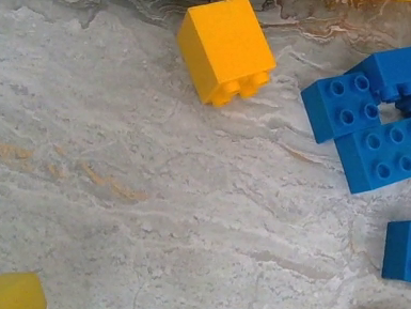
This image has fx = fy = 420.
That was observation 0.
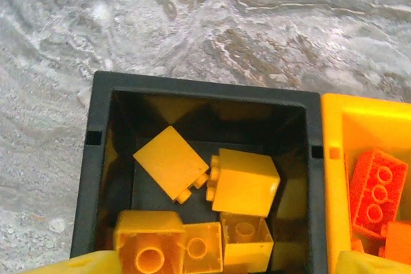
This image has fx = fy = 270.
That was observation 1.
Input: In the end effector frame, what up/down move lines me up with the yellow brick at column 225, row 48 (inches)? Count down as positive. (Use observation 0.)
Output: -1.0
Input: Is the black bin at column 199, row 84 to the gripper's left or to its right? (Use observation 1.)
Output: left
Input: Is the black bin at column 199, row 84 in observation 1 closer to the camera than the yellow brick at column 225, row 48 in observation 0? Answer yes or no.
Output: yes
